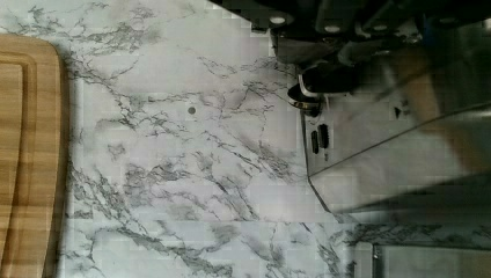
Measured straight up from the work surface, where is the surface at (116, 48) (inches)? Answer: 0.0 in
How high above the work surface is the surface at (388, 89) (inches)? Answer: 5.4 in
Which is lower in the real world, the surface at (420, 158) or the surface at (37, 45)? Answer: the surface at (37, 45)
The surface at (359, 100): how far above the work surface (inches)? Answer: 4.4 in
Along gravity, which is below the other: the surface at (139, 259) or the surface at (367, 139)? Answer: the surface at (139, 259)
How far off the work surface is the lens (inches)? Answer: 10.9 in
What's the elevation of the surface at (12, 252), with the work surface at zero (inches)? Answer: 0.7 in
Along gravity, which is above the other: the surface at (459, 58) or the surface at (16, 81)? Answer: the surface at (459, 58)
